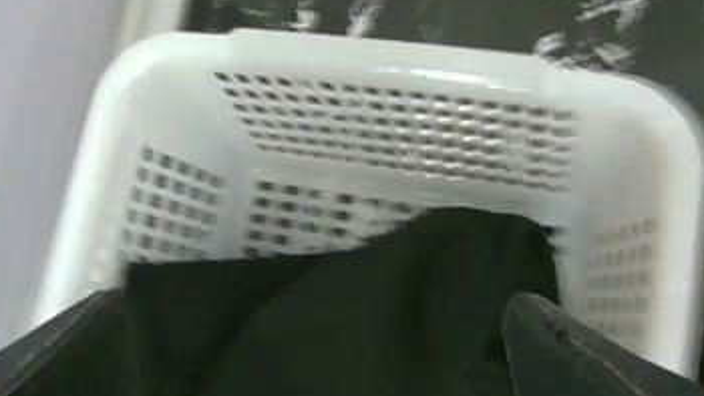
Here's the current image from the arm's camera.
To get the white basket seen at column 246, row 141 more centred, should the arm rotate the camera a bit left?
yes

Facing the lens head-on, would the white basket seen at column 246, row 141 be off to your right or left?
right

